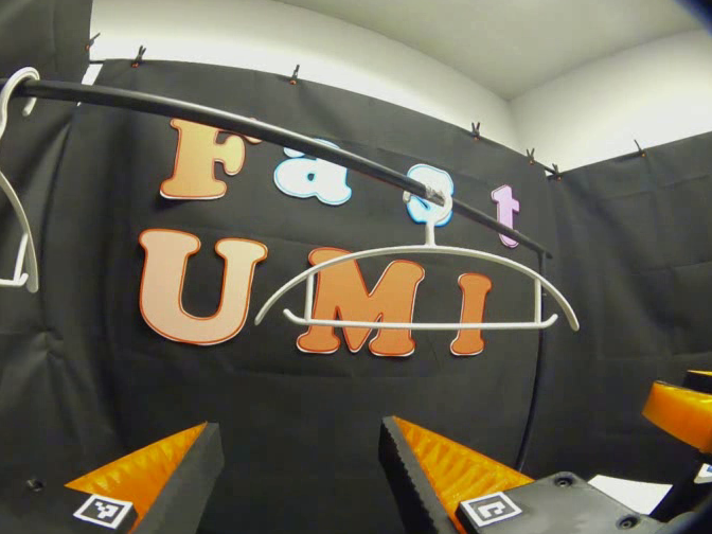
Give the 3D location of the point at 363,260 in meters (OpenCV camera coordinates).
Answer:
(0.022, -0.021, 0.922)

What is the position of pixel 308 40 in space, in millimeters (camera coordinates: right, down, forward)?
(-175, -1282, 1326)

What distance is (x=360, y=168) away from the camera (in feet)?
1.14

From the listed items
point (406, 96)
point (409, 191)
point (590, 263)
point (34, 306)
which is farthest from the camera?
point (406, 96)

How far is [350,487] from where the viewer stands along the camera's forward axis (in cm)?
78.9

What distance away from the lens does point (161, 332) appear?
27.70 inches

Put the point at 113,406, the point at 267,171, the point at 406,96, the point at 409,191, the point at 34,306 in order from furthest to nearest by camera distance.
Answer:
the point at 406,96, the point at 267,171, the point at 113,406, the point at 34,306, the point at 409,191

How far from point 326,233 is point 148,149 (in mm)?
572

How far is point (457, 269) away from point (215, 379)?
0.78 m

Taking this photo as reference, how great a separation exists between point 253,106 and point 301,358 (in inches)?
33.29

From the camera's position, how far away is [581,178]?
1.29 metres

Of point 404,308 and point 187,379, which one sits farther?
point 404,308

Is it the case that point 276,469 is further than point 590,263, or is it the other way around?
point 590,263

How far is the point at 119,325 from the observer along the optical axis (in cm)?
66.7

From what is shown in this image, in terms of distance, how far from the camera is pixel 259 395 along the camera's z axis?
0.75 m

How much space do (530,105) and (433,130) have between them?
1.54 metres

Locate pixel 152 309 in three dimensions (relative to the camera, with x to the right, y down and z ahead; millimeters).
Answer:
(-488, 119, 705)

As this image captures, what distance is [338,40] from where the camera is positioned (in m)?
1.43

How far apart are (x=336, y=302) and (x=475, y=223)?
1.860 ft

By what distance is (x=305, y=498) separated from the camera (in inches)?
29.13

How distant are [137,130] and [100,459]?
3.450 ft

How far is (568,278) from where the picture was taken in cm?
125.4
